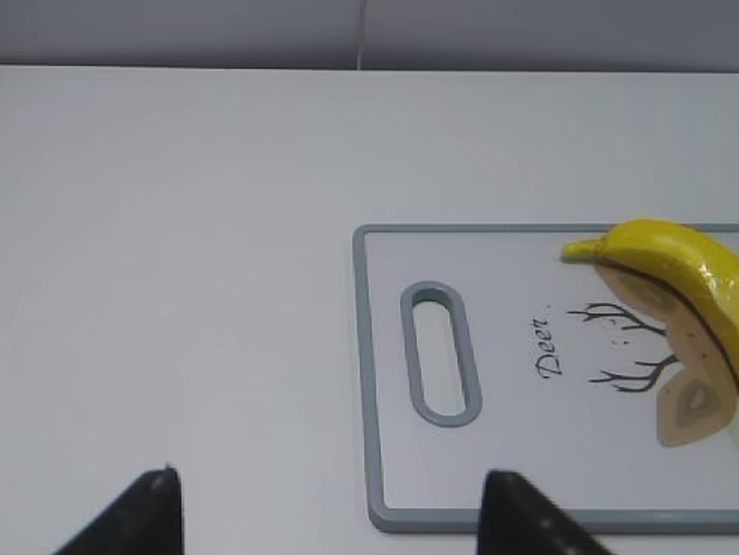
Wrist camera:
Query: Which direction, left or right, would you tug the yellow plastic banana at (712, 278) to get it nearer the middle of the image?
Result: Left
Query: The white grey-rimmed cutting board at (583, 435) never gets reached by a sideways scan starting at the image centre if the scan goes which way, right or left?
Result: Left
